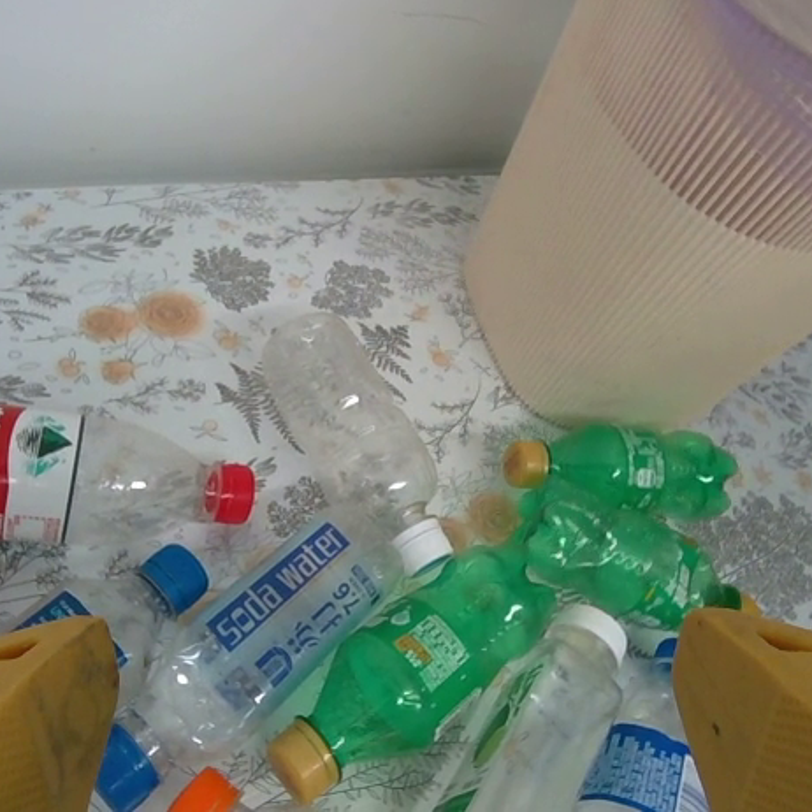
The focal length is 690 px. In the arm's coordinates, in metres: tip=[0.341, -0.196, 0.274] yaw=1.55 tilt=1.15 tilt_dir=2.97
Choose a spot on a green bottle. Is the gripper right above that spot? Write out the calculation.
Green bottle: at (442, 645)
Going straight down, the gripper lands: below the picture
Offset right in the picture: about 0.091 m
Offset up in the picture: about 0.077 m
Picture right, in the arm's axes = (cos(yaw), sin(yaw)) = (cos(1.55), sin(1.55)) = (0.021, 1.000)
Picture up, in the arm's axes = (-sin(yaw), cos(yaw)) = (-1.000, 0.021)
Move = offset right * picture right + offset up * picture up = 0.091 * (0.021, 1.000) + 0.077 * (-1.000, 0.021) = (-0.075, 0.093) m
Goal = tip + move = (0.341, -0.196) + (-0.075, 0.093) = (0.266, -0.103) m
Distance to move = sqrt((-0.075)^2 + 0.093^2) = 0.119 m
Lined up (within 0.02 m)? 0.119 >= 0.02, so no
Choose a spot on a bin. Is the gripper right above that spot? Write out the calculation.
Bin: at (670, 232)
Going straight down, the gripper lands: below the picture
Offset right in the picture: about 0.192 m
Offset up in the picture: about 0.274 m
Picture right, in the arm's axes = (cos(yaw), sin(yaw)) = (cos(1.55), sin(1.55)) = (0.021, 1.000)
Picture up, in the arm's axes = (-sin(yaw), cos(yaw)) = (-1.000, 0.021)
Move = offset right * picture right + offset up * picture up = 0.192 * (0.021, 1.000) + 0.274 * (-1.000, 0.021) = (-0.270, 0.198) m
Goal = tip + move = (0.341, -0.196) + (-0.270, 0.198) = (0.071, 0.002) m
Distance to move = sqrt((-0.270)^2 + 0.198^2) = 0.335 m
Lined up (within 0.02 m)? 0.335 >= 0.02, so no
